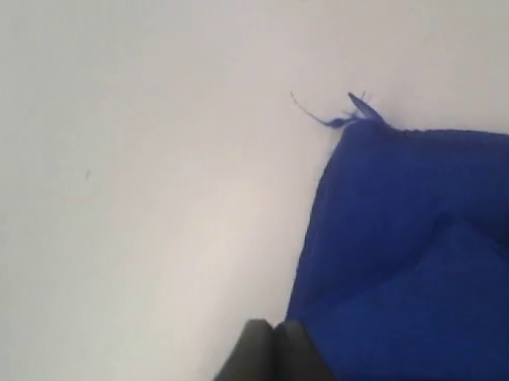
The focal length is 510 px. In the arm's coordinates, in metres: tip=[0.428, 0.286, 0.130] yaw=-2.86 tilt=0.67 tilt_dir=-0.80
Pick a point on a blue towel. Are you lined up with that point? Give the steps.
Blue towel: at (446, 296)
Going straight down, the gripper lands at: (352, 354)
Error right in the image ≈ 0.039 m
Error up in the image ≈ 0.024 m
Image right, in the arm's axes = (cos(yaw), sin(yaw)) = (cos(-2.86), sin(-2.86)) = (-0.961, -0.278)
Image up, in the arm's axes = (-sin(yaw), cos(yaw)) = (0.278, -0.961)
Move = error right · image right + error up · image up = 0.039 · (-0.961, -0.278) + 0.024 · (0.278, -0.961) = (-0.031, -0.034) m
Goal = tip + move = (0.428, 0.286) + (-0.031, -0.034) = (0.397, 0.252) m
Length of the move = √((-0.031)² + (-0.034)²) = 0.046 m
Lined up (within 0.02 m)? 0.046 ≥ 0.02, so no
